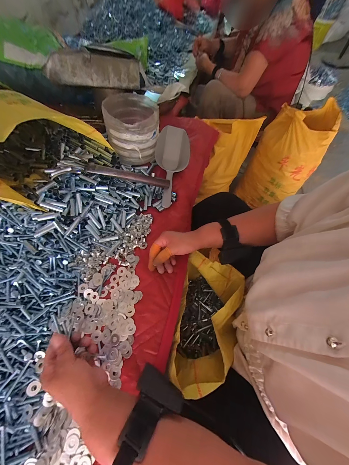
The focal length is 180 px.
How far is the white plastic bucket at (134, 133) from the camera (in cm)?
55.4
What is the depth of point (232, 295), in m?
0.40
